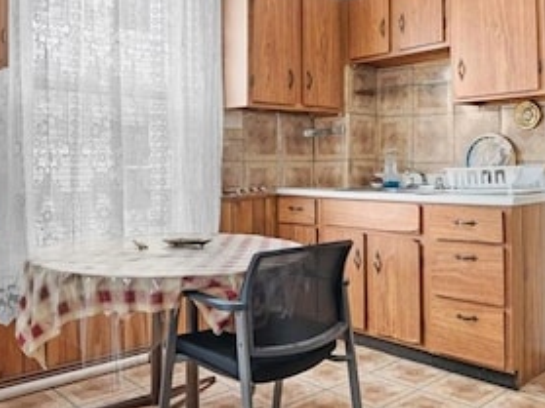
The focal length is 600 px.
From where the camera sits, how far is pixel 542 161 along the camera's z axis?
321 cm

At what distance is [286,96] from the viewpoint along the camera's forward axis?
3.66 meters

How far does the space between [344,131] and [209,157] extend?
1076 mm

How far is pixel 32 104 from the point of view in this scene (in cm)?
281

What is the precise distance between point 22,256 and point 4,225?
0.16 metres

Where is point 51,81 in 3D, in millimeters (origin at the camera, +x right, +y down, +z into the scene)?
(-1021, -580, 2869)

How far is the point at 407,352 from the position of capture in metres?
3.22

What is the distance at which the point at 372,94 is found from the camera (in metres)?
4.15

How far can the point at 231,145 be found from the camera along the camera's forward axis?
3.70 metres

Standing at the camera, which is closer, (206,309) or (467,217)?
(206,309)

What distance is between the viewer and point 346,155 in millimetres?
4026

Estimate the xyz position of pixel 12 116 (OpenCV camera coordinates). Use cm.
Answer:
(-114, -39, 274)

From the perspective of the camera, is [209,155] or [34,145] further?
[209,155]

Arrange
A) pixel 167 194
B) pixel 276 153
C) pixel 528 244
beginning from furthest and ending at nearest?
1. pixel 276 153
2. pixel 167 194
3. pixel 528 244

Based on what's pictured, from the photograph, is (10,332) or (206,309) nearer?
(206,309)

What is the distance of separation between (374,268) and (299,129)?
1218 millimetres

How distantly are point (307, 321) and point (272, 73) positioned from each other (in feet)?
6.68

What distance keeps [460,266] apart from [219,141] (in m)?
1.51

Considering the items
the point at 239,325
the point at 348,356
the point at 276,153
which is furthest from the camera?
the point at 276,153

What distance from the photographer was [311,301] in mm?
1922

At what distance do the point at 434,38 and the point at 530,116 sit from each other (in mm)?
714

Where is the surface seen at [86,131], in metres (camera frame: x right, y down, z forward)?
(-0.89, -0.36, 2.98)

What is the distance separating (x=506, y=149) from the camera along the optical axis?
3363mm
